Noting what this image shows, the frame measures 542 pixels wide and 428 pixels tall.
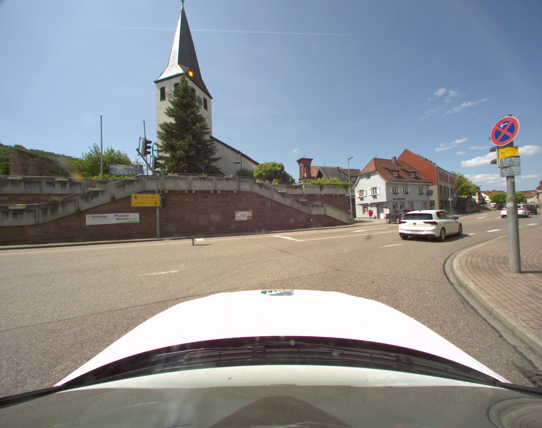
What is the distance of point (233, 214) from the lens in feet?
65.4

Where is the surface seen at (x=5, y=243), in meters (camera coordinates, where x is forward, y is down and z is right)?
(13.94, 2.10, -18.50)

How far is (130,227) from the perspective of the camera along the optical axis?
16.6 meters

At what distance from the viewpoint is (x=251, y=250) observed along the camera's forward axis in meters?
8.29

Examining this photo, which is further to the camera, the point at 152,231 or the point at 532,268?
the point at 152,231

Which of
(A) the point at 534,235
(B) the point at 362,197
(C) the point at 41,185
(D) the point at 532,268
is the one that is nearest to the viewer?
(D) the point at 532,268

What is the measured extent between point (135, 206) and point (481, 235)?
22.4 m

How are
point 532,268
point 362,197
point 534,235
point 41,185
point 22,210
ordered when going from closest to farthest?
point 532,268 → point 534,235 → point 22,210 → point 41,185 → point 362,197

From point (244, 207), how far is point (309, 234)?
8801 mm

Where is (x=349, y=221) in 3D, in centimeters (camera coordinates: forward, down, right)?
(2518, 106, 921)

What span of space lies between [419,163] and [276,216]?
37319 millimetres

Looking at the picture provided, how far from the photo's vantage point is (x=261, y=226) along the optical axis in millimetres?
20953

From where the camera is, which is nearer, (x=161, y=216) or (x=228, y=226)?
(x=161, y=216)

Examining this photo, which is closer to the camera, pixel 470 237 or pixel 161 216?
pixel 470 237

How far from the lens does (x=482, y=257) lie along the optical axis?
5713 mm

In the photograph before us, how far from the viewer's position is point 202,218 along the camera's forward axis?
741 inches

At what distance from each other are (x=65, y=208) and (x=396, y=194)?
38.4 meters

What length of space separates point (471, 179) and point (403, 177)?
5132 cm

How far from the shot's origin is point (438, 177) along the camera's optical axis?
39426 mm

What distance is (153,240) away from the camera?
16.2 m

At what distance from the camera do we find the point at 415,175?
34.4m

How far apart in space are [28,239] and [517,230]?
3129cm

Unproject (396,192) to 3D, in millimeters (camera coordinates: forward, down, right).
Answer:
(31623, -3138, 19060)
